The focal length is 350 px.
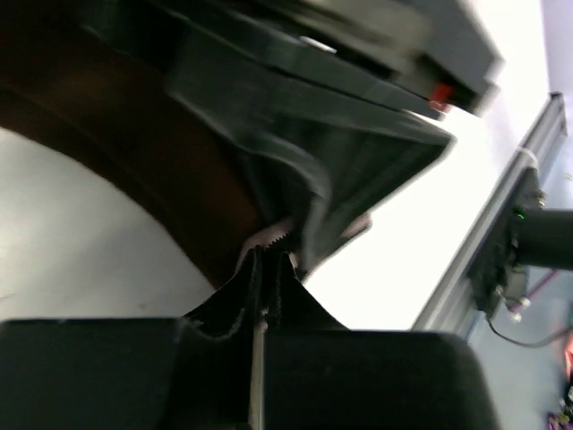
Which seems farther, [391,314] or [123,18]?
[391,314]

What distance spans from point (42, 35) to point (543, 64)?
22.54 inches

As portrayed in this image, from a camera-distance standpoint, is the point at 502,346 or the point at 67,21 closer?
the point at 67,21

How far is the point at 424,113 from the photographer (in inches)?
3.29

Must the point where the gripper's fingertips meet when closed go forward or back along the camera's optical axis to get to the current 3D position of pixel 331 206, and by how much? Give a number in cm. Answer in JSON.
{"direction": "back", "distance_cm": 3.1}

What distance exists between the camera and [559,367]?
0.610 m

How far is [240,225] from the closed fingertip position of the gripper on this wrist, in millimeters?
20

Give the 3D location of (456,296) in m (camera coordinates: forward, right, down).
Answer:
(0.313, 0.154, 0.071)

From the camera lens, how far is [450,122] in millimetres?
293

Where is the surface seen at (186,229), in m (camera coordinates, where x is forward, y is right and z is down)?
(0.141, -0.040, 0.005)

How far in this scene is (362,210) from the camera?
0.428 ft

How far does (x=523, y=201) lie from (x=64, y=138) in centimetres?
44.7

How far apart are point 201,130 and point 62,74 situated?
4.9cm

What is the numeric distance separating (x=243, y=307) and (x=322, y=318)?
0.066 feet

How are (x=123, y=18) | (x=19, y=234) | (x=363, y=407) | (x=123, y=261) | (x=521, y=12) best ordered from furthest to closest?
(x=521, y=12), (x=123, y=261), (x=19, y=234), (x=123, y=18), (x=363, y=407)

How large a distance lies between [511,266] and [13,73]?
0.437 meters

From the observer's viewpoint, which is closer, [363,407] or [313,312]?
[363,407]

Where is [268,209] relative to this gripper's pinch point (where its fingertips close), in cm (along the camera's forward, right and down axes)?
(-0.2, -0.1, -2.1)

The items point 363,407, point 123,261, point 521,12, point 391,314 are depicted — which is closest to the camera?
point 363,407

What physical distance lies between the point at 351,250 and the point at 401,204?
6.3 cm

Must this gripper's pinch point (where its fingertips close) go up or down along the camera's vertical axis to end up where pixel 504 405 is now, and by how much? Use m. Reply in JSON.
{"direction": "down", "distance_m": 0.213}

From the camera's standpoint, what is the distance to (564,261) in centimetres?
33.6

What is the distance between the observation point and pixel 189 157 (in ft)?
0.453

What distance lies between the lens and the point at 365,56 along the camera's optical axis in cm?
5.3

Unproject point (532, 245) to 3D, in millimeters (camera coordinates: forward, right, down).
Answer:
(354, 253, 28)

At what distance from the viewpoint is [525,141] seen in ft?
1.424

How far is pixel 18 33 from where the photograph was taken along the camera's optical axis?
10.2cm
